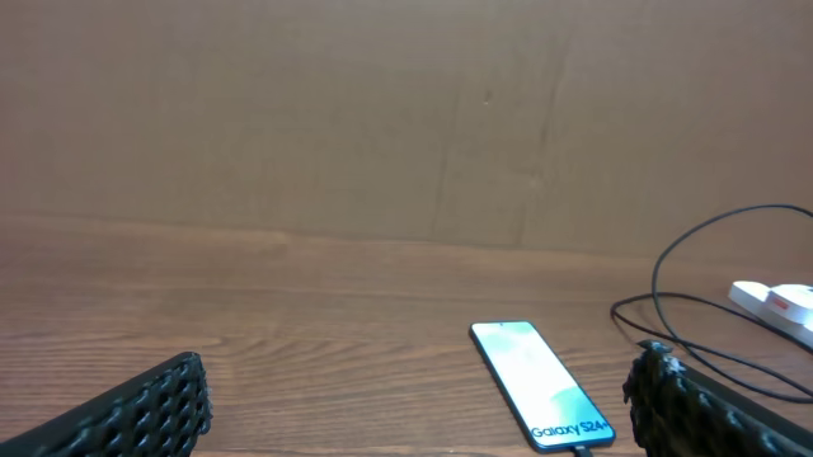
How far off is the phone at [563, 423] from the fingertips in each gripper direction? right by 0.130 metres / down by 0.221 metres / forward by 0.164 metres
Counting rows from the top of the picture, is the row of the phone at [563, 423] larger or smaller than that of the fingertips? larger
